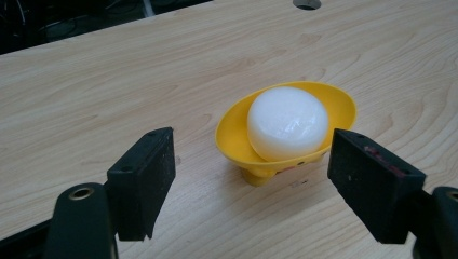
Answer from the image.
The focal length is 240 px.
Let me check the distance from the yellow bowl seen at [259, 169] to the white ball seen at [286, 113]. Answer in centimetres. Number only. 4.9
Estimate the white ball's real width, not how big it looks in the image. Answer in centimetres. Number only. 6.4
